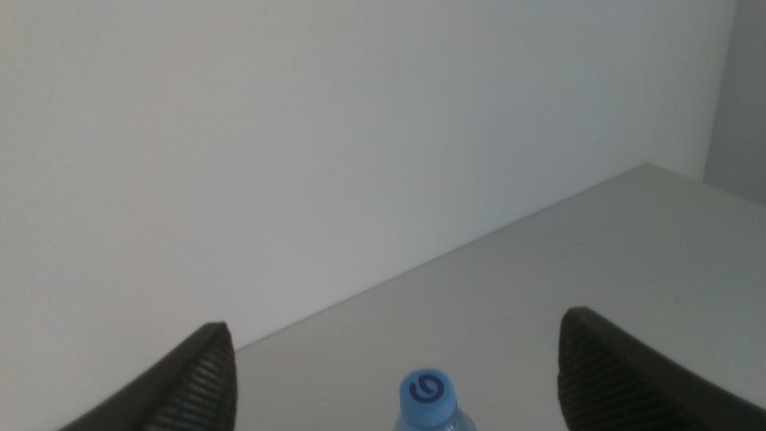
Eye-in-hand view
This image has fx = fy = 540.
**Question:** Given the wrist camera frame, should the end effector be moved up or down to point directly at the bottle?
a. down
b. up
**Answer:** a. down

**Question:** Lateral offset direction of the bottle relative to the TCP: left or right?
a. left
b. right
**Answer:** b. right

